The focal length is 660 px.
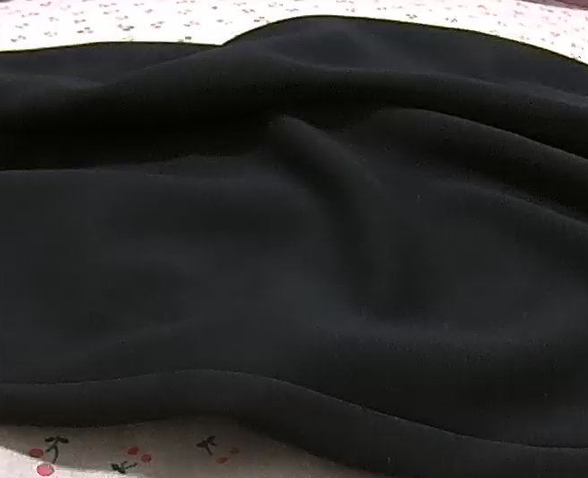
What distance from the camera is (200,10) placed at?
0.578 meters

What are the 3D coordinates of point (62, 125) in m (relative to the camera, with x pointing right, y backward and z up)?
(-0.118, -0.332, 0.063)

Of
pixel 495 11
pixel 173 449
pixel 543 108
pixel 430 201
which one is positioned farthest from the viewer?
pixel 495 11

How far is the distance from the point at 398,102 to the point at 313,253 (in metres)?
0.117

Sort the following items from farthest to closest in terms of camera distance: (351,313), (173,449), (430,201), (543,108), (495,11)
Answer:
(495,11) > (543,108) > (430,201) > (351,313) > (173,449)

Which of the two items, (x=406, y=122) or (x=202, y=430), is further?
(x=406, y=122)

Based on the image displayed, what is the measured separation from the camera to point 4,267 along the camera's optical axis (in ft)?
0.821

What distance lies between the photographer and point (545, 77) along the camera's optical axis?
41.8 cm

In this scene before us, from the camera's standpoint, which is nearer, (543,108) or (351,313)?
(351,313)

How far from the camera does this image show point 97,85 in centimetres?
33.6

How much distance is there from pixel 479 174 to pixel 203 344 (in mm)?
169

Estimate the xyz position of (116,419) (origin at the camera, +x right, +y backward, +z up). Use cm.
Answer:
(-5.4, -19.2, -5.4)

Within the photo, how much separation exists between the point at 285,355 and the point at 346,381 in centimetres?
2.1

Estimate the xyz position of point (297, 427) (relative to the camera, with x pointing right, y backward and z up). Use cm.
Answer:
(0.1, -18.8, -5.4)

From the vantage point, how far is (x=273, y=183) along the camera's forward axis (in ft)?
1.002

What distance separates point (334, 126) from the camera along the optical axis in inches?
13.15

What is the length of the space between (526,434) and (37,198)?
0.223 m

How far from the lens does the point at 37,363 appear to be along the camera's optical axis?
0.693 feet

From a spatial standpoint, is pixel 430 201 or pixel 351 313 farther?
pixel 430 201

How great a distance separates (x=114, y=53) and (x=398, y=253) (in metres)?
0.235

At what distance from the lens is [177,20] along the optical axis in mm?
551

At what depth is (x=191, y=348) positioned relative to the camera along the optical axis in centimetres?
21.5

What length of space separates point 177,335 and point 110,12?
44.7 centimetres
